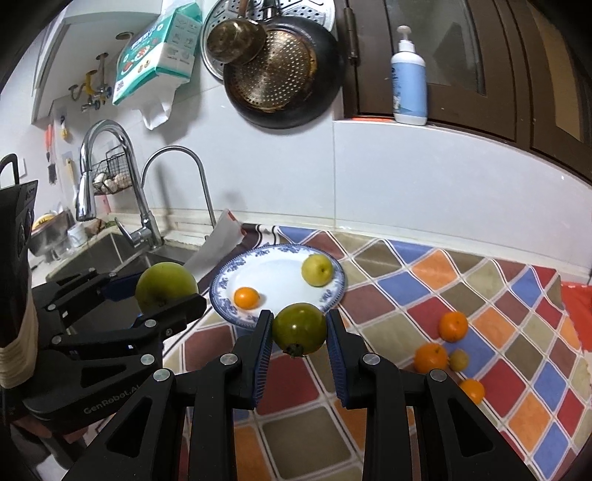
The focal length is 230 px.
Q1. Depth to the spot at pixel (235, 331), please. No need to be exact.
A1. 29 cm, roughly.

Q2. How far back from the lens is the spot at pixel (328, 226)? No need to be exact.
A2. That's 45 cm.

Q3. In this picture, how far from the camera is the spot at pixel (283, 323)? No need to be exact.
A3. 11 cm, roughly.

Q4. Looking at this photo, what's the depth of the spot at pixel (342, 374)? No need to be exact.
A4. Its depth is about 7 cm.

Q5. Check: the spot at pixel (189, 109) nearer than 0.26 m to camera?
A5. nope

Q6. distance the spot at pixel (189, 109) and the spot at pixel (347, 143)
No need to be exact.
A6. That's roughly 38 cm.

